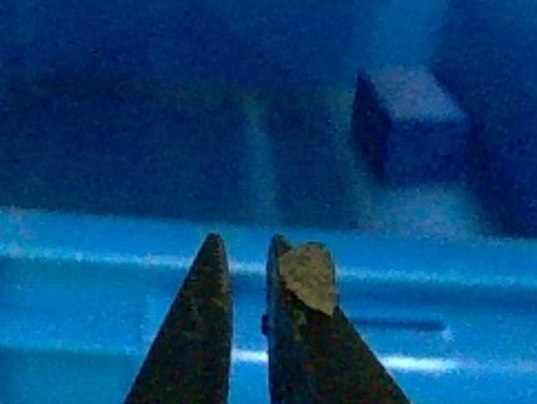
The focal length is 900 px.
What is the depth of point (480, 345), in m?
0.18
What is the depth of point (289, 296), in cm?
8.9
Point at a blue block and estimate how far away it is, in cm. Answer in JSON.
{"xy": [407, 120], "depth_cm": 49.1}
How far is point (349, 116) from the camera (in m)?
0.58
